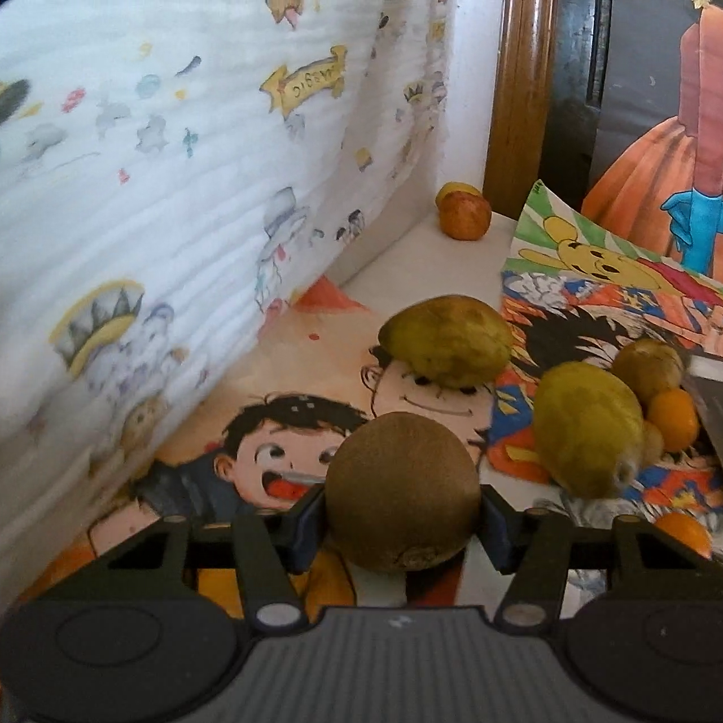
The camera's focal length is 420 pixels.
- Once the image is turned upside down by a half-turn rotation, is the large brown fruit seen at <402, 480> on the right or left of the yellow fruit seen at <587, 416>?
- Right
- If the picture stays fixed, which way must the frame move to put the yellow fruit seen at <587, 416> in the centre, right or left?
- Right
